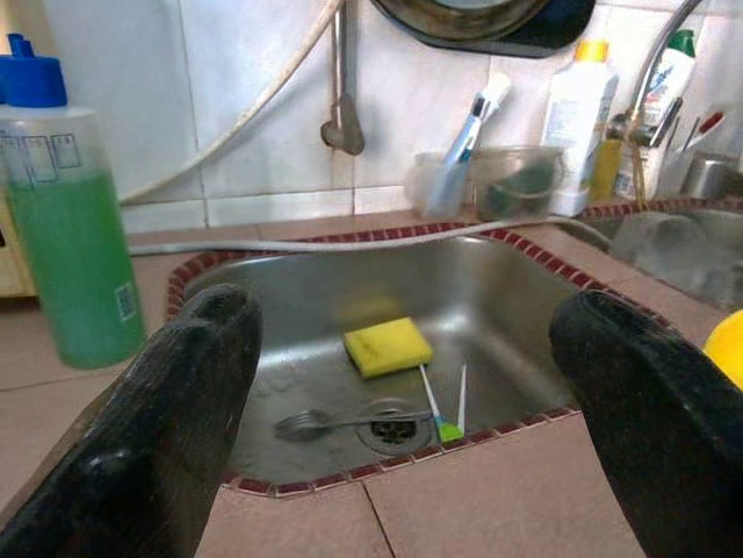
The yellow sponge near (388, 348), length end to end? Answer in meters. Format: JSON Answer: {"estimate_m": 0.09}
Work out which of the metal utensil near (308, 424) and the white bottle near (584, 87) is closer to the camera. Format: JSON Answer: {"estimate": "metal utensil"}
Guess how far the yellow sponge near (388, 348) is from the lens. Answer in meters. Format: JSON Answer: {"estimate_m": 0.59}
